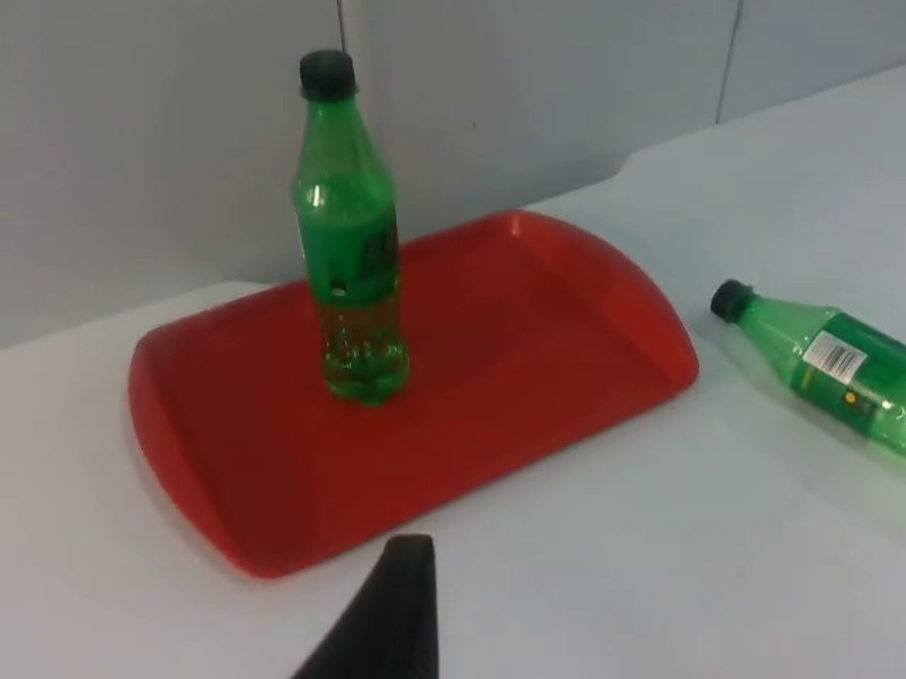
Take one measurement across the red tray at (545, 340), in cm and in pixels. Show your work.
Actual size ≈ 37.8 cm
Edges: (158, 476), (649, 280)
Size in the image = √((649 - 158)² + (476 - 280)²) = 529 px
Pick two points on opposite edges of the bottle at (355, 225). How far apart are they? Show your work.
Actual size ≈ 5.7 cm
Edges: (300, 235), (395, 218)
Size in the image = √((395 - 300)² + (235 - 218)²) = 97 px
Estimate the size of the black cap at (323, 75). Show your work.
Actual size ≈ 2.8 cm
Edges: (300, 75), (354, 75)
Size in the image = 354 - 300 = 54 px
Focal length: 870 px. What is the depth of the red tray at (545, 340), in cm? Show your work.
Distance = focal length · actual size / size in the image = 870 · 37.8 / 529 = 62.2 cm
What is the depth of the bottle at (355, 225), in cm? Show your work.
Distance = focal length · actual size / size in the image = 870 · 5.7 / 97 = 51.1 cm
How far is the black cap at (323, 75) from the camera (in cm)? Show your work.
Distance = focal length · actual size / size in the image = 870 · 2.8 / 54 = 45.1 cm
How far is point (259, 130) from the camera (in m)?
0.66
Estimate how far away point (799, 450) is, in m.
0.58
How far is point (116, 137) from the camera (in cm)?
61.1
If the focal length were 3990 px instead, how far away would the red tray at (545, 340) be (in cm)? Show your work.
Distance = focal length · actual size / size in the image = 3990 · 37.8 / 529 = 285.1 cm
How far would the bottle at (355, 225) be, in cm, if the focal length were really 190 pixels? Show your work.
Distance = focal length · actual size / size in the image = 190 · 5.7 / 97 = 11.2 cm
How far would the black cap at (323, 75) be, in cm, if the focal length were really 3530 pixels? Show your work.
Distance = focal length · actual size / size in the image = 3530 · 2.8 / 54 = 183.0 cm
